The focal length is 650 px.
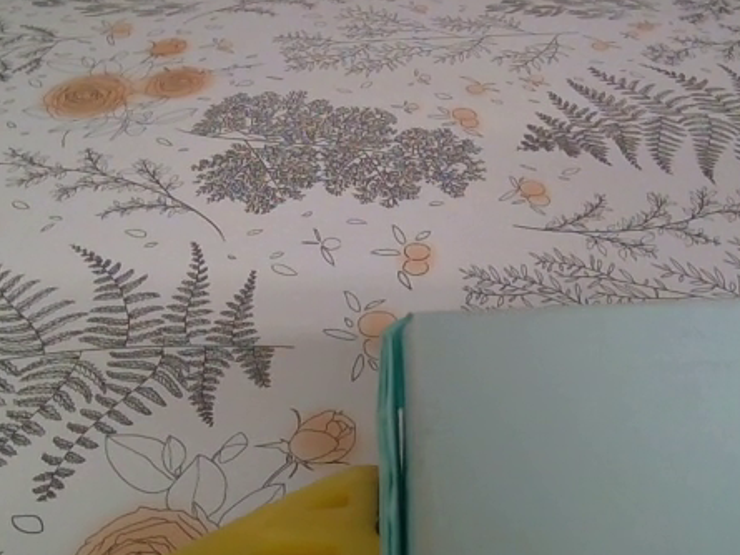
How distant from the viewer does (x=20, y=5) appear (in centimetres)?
38.4

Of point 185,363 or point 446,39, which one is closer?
point 185,363

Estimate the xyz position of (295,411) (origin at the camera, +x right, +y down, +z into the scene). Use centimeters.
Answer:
(-2.2, 3.9, 19.1)

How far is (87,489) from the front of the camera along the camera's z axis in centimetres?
17.5

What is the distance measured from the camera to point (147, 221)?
25.0cm

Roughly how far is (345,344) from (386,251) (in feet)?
0.15

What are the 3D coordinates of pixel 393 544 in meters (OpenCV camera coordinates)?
(0.002, 0.023, 0.057)

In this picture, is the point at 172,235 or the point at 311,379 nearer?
the point at 311,379

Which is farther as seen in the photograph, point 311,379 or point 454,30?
point 454,30

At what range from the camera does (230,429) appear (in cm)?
18.8

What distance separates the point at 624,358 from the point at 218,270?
186 millimetres

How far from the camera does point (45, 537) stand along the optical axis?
0.17 m

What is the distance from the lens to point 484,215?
251 mm

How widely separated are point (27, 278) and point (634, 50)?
1.038 feet

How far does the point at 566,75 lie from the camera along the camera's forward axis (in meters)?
0.33

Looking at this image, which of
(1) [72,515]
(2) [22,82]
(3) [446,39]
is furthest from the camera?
(3) [446,39]

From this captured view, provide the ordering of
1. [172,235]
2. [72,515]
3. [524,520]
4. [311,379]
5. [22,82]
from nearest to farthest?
[524,520], [72,515], [311,379], [172,235], [22,82]

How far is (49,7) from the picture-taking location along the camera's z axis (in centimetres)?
38.3

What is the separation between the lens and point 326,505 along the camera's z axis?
0.264 feet

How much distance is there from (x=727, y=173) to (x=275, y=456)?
22.2cm

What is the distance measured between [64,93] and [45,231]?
103 mm

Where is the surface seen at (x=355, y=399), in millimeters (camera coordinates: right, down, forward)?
(-4, 36, 194)

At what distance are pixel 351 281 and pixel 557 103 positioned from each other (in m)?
0.15
